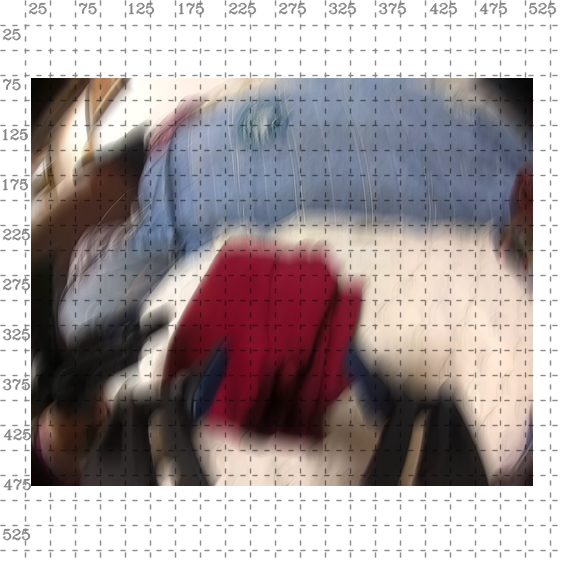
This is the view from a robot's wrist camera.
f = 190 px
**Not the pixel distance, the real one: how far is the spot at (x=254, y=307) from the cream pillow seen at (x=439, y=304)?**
Close to 22.5 centimeters.

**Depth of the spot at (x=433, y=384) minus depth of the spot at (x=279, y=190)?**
I'd say -27.8 centimeters.

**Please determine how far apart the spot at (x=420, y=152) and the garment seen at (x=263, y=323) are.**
About 46.4 centimeters apart.

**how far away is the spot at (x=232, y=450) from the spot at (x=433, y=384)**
My estimate is 20.8 centimeters.

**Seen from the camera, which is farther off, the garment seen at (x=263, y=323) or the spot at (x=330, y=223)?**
The spot at (x=330, y=223) lies farther out.

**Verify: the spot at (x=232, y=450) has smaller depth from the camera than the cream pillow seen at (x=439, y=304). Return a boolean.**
True

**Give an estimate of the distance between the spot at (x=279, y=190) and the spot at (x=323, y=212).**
About 11.4 centimeters apart.

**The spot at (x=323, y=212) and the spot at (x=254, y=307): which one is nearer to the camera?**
The spot at (x=254, y=307) is closer.

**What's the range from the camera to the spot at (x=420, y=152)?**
Maybe 25.7 centimeters.

